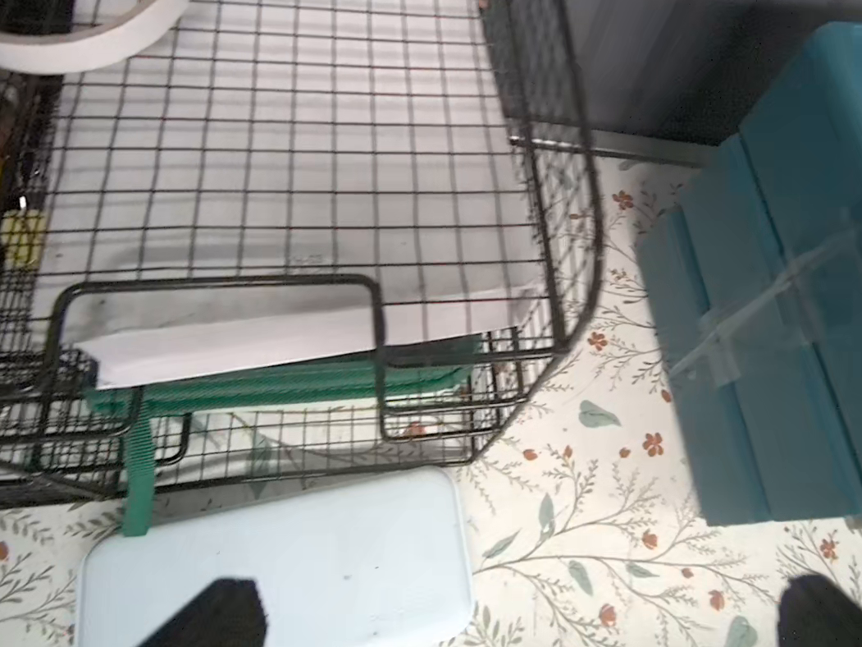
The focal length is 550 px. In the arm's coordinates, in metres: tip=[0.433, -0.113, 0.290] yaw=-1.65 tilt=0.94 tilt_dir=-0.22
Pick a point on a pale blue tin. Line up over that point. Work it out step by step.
Pale blue tin: pixel (280, 575)
Going straight down, the gripper lands at: (433, 588)
Gap right in the picture ≈ -0.085 m
Gap up in the picture ≈ 0.006 m
Picture right, in the arm's axes = (cos(yaw), sin(yaw)) = (cos(-1.65), sin(-1.65)) = (-0.079, -0.997)
Picture up, in the arm's axes = (-sin(yaw), cos(yaw)) = (0.997, -0.079)
Move = gap right · picture right + gap up · picture up = -0.085 · (-0.079, -0.997) + 0.006 · (0.997, -0.079) = (0.013, 0.084) m
Goal = tip + move = (0.433, -0.113) + (0.013, 0.084) = (0.446, -0.029) m
Length of the move = √(0.013² + 0.084²) = 0.085 m
Lined up already (within 0.02 m)? 0.085 ≥ 0.02, so no
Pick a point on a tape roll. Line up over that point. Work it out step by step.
Tape roll: pixel (47, 47)
Going straight down, the gripper lands at: (433, 588)
Gap right in the picture ≈ -0.148 m
Gap up in the picture ≈ 0.154 m
Picture right, in the arm's axes = (cos(yaw), sin(yaw)) = (cos(-1.65), sin(-1.65)) = (-0.079, -0.997)
Picture up, in the arm's axes = (-sin(yaw), cos(yaw)) = (0.997, -0.079)
Move = gap right · picture right + gap up · picture up = -0.148 · (-0.079, -0.997) + 0.154 · (0.997, -0.079) = (0.165, 0.135) m
Goal = tip + move = (0.433, -0.113) + (0.165, 0.135) = (0.598, 0.022) m
Length of the move = √(0.165² + 0.135²) = 0.213 m
Lined up already (within 0.02 m)? 0.213 ≥ 0.02, so no
